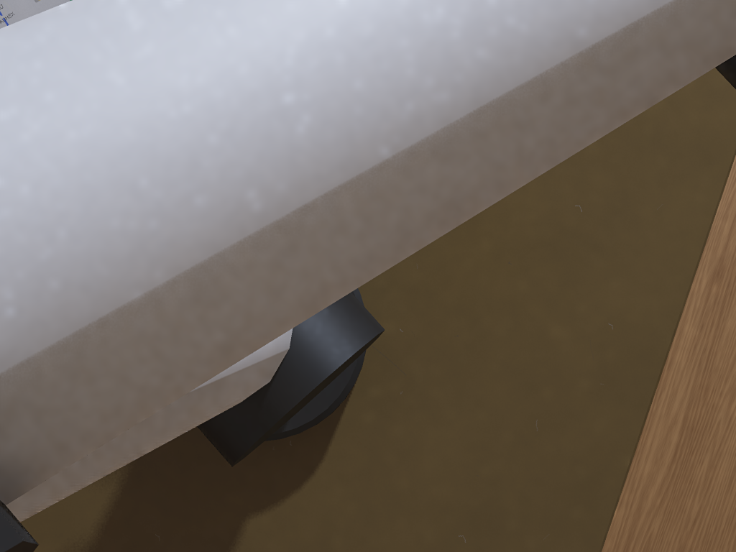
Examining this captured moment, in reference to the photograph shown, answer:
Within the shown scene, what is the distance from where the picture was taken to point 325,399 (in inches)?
29.58

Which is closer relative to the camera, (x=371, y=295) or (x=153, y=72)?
(x=153, y=72)

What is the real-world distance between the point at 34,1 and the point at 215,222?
56.7cm

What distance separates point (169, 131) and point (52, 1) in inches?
22.03

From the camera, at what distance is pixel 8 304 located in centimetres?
19.2

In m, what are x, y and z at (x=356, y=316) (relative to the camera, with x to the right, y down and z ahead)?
(-0.006, 0.021, 0.594)

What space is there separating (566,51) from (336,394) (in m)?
0.513

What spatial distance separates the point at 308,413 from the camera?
750 mm

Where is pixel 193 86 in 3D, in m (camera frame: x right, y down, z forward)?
(-0.033, -0.035, 0.214)

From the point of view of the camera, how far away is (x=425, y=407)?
786mm

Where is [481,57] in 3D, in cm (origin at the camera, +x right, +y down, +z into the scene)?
(2.4, -4.7, 24.6)

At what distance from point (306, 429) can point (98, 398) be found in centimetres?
55.0

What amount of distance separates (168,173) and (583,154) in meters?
0.631

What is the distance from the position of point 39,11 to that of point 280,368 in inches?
12.31

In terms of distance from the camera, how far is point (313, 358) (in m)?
0.567

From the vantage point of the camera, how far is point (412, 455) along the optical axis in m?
0.782

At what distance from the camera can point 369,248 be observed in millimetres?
243

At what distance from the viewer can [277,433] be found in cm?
74.9

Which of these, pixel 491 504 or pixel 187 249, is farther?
pixel 491 504

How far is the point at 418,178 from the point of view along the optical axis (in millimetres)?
243

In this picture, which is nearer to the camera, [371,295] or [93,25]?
[93,25]
